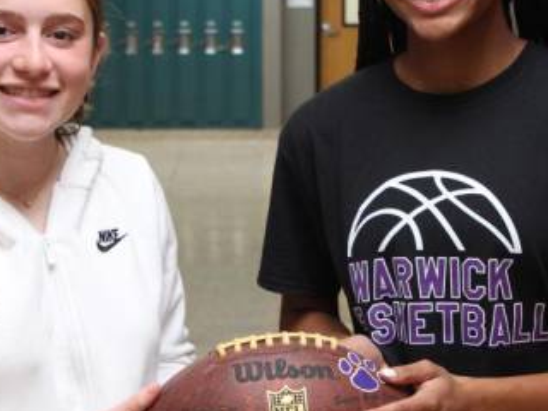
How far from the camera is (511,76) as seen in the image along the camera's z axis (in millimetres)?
1674

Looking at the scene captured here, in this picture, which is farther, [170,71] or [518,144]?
[170,71]

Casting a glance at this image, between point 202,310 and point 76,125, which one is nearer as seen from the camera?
point 76,125

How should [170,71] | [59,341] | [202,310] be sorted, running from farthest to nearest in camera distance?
1. [170,71]
2. [202,310]
3. [59,341]

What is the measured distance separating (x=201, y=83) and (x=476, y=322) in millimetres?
12061

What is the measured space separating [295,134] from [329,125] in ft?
0.18

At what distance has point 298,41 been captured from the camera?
13.9 metres

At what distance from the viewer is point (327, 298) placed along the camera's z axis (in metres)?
1.86

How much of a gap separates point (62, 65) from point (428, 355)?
55 centimetres

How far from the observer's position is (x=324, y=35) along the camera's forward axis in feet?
46.3

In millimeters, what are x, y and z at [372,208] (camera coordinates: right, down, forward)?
(117, 3, 1671)

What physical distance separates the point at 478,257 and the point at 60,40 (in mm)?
548

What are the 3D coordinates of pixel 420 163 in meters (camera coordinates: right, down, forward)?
(0.17, -0.05, 1.66)

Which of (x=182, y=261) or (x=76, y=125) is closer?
(x=76, y=125)

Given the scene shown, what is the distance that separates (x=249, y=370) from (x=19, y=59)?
0.44 meters

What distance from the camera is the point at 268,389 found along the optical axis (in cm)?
157

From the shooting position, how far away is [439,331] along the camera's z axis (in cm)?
165

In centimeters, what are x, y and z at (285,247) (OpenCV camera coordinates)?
(1, 5, 182)

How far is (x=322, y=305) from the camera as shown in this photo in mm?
1864

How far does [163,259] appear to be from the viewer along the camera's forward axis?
1.73 meters

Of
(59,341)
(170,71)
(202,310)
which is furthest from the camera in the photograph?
(170,71)

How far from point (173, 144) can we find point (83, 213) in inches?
437

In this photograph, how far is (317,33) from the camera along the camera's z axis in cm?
1404
